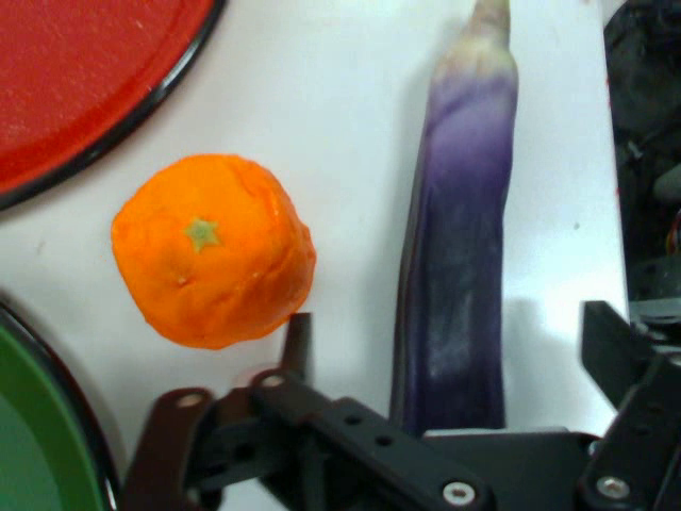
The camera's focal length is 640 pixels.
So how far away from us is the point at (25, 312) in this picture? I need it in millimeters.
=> 239
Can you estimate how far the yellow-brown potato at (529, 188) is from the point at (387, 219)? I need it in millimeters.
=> yellow-brown potato not visible
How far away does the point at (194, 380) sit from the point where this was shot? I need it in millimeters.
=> 233
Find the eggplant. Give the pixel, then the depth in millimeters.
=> (457, 267), 214 mm
